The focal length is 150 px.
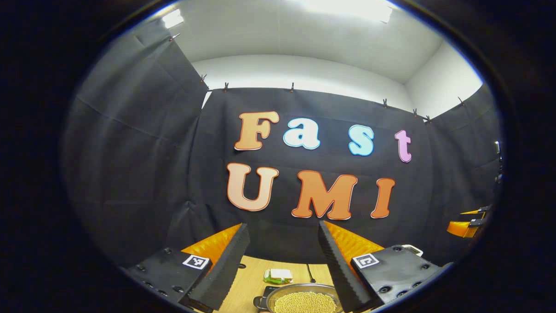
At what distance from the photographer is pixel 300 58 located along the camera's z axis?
4.779 feet

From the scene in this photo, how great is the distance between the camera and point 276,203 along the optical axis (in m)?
0.736

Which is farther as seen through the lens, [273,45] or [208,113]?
[273,45]

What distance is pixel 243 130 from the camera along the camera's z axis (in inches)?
32.33

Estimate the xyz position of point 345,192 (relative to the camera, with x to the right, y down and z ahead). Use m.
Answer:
(0.356, 0.216, 0.697)

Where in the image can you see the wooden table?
(250, 284)

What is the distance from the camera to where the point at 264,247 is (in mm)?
704

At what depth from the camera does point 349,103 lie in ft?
2.618

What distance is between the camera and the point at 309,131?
77.1 cm

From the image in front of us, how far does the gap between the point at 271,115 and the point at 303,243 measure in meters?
0.862

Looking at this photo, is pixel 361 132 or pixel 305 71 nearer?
pixel 361 132

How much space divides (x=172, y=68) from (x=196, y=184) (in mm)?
837

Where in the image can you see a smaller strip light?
(173, 18)

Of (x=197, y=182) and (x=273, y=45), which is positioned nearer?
(x=197, y=182)

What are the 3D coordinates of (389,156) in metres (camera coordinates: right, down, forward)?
(0.669, -0.003, 0.697)

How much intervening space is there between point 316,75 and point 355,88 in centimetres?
49.8

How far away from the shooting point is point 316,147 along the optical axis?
0.758m

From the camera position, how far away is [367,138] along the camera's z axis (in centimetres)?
73.2

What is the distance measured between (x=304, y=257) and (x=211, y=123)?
1.117 metres
